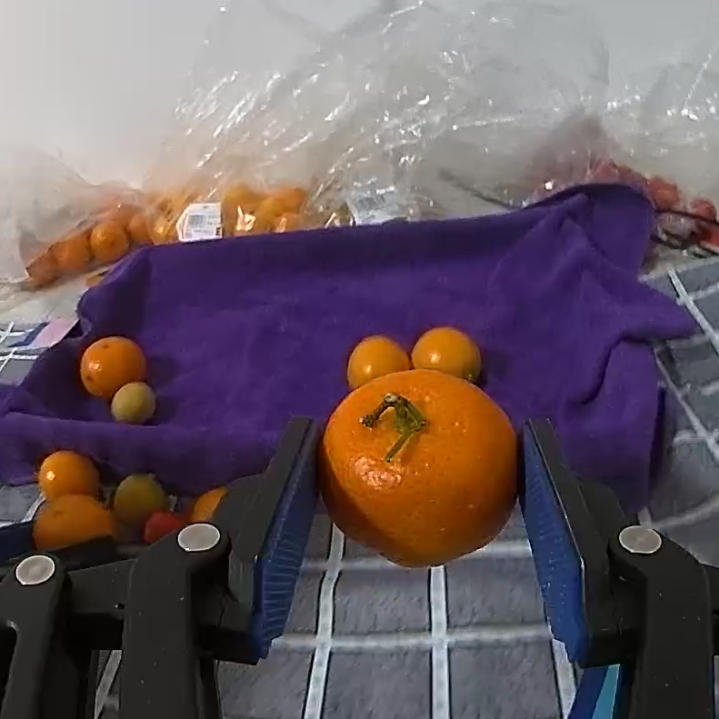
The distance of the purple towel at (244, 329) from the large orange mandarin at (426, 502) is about 0.28m.
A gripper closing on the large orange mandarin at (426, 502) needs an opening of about 0.04m.
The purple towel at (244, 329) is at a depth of 0.35m.
